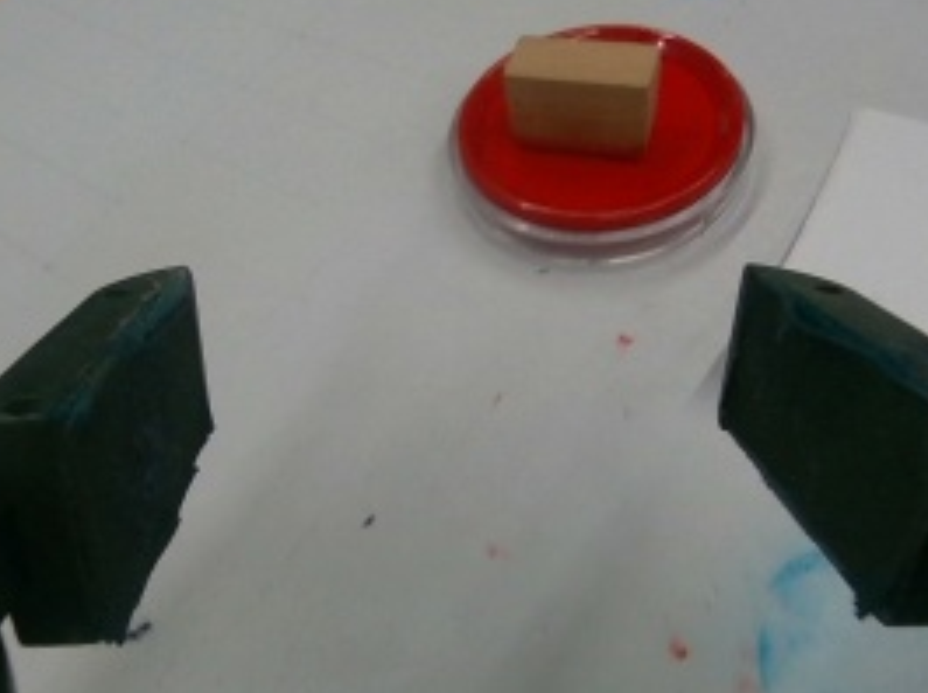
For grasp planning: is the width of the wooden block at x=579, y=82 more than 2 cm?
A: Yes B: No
A: Yes
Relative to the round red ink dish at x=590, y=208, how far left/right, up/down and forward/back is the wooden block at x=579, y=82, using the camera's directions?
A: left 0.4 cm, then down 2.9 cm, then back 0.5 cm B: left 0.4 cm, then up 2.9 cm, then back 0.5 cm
B: left 0.4 cm, then up 2.9 cm, then back 0.5 cm
